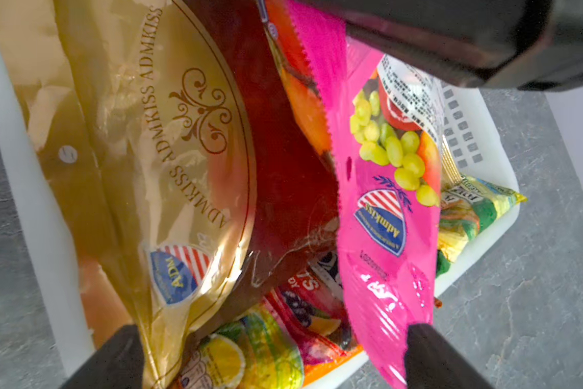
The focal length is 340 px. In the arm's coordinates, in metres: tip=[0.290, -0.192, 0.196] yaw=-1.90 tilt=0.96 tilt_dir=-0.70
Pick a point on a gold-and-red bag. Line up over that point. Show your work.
Gold-and-red bag: pixel (135, 121)
Going straight down, the gripper lands at: (191, 325)
Gap right in the image ≈ -0.038 m
Gap up in the image ≈ 0.083 m
Image right, in the arm's axes = (cos(yaw), sin(yaw)) = (cos(-1.90), sin(-1.90)) = (-0.323, -0.946)
Image up, in the arm's axes = (-sin(yaw), cos(yaw)) = (0.946, -0.323)
Move = gap right · image right + gap up · image up = -0.038 · (-0.323, -0.946) + 0.083 · (0.946, -0.323) = (0.091, 0.009) m
New position = tip + move = (0.290, -0.192) + (0.091, 0.009) = (0.381, -0.183) m
Distance to move = √(0.091² + 0.009²) = 0.091 m
Lined up before the move (within 0.02 m)? 0.091 ≥ 0.02, so no
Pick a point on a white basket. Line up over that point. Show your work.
White basket: pixel (13, 143)
Going straight down, the gripper lands at: (191, 325)
Gap right in the image ≈ -0.084 m
Gap up in the image ≈ 0.069 m
Image right, in the arm's axes = (cos(yaw), sin(yaw)) = (cos(-1.90), sin(-1.90)) = (-0.323, -0.946)
Image up, in the arm's axes = (-sin(yaw), cos(yaw)) = (0.946, -0.323)
Move = gap right · image right + gap up · image up = -0.084 · (-0.323, -0.946) + 0.069 · (0.946, -0.323) = (0.092, 0.057) m
New position = tip + move = (0.290, -0.192) + (0.092, 0.057) = (0.382, -0.135) m
Distance to move = √(0.092² + 0.057²) = 0.108 m
Lined up before the move (within 0.02 m)? 0.108 ≥ 0.02, so no
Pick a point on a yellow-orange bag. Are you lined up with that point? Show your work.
Yellow-orange bag: pixel (243, 365)
Going straight down, the gripper lands at: (191, 325)
Gap right in the image ≈ 0.024 m
Gap up in the image ≈ -0.016 m
Image right, in the arm's axes = (cos(yaw), sin(yaw)) = (cos(-1.90), sin(-1.90)) = (-0.323, -0.946)
Image up, in the arm's axes = (-sin(yaw), cos(yaw)) = (0.946, -0.323)
Move = gap right · image right + gap up · image up = 0.024 · (-0.323, -0.946) + (-0.016) · (0.946, -0.323) = (-0.023, -0.018) m
New position = tip + move = (0.290, -0.192) + (-0.023, -0.018) = (0.267, -0.210) m
Distance to move = √((-0.023)² + (-0.018)²) = 0.029 m
Lined up (within 0.02 m)? 0.029 ≥ 0.02, so no
